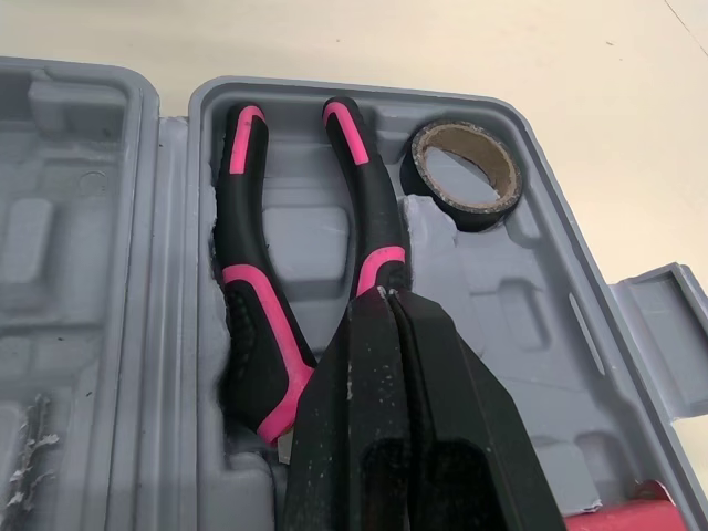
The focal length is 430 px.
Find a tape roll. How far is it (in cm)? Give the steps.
Pixel: (462, 138)
Edges: (412, 139), (513, 207)
Size in pixels = √((513 − 412)² + (207 − 139)²) = 122 px
Physical size ≈ 4.1 cm
Depth = focal length × physical size / size in pixels = 430 × 4.1 / 122 = 14.5 cm
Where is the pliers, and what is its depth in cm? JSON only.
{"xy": [271, 364], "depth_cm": 9.7}
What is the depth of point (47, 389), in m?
0.091
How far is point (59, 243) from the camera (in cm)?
10.8
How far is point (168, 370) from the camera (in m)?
0.093
